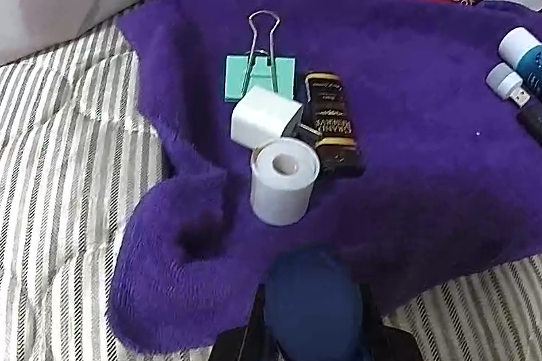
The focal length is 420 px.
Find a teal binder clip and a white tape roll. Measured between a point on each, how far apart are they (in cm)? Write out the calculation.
Teal binder clip: at (265, 69), depth ~ 23.7 cm
White tape roll: at (284, 167), depth ~ 18.7 cm
Difference across the image ~ 6.3 cm
Depth difference = 23.7 - 18.7 = 5.0 cm
Total distance = sqrt(difference across the image**2 + depth difference**2) = sqrt(6.3**2 + 5.0**2) = 8.0 cm
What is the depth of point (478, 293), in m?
0.197
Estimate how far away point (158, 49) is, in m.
0.214
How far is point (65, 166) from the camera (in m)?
0.200
